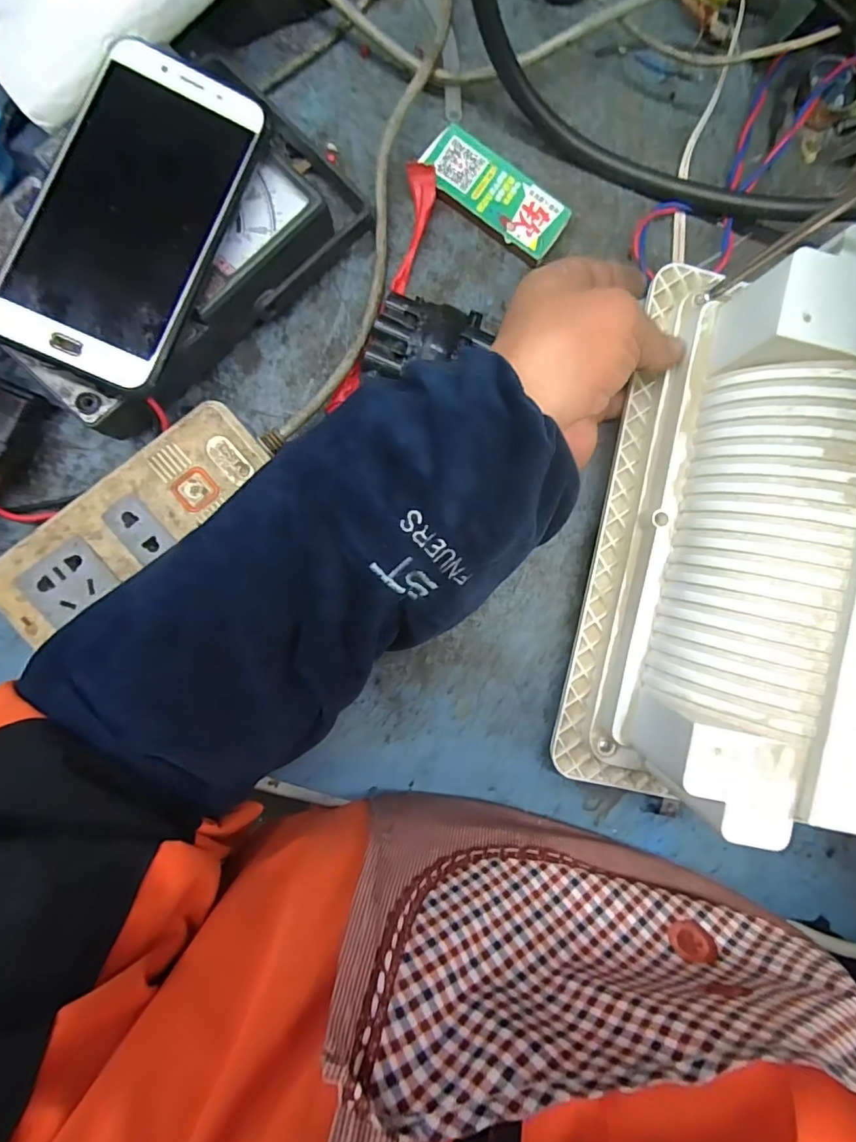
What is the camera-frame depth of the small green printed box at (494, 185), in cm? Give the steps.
Edge pixels: (432, 141), (558, 240)
Physical size across the view ≈ 9.6 cm
Apparent size = sqrt((558 - 432)^2 + (240 - 141)^2) = 160 px
Focal length ≈ 520 px
Distance = focal length * physical size / apparent size = 520 * 9.6 / 160 = 31.2 cm
